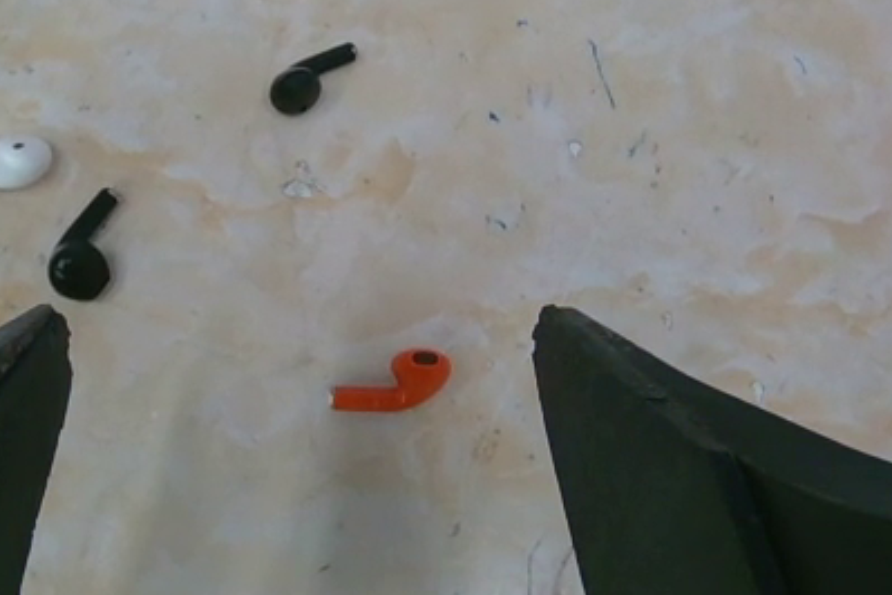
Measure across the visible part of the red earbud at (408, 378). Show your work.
True size ≈ 3.1 cm
Opposite edges: (344, 411), (450, 358)
Apparent size = √((450 - 344)² + (411 - 358)²) = 119 px
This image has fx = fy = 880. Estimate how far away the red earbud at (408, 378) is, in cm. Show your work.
Depth = focal length × true size / apparent size = 880 × 3.1 / 119 = 22.9 cm
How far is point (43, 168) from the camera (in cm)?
24.4
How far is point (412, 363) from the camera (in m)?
0.225
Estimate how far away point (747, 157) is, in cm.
26.5
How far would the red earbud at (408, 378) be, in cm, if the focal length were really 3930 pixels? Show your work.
Depth = focal length × true size / apparent size = 3930 × 3.1 / 119 = 102.4 cm
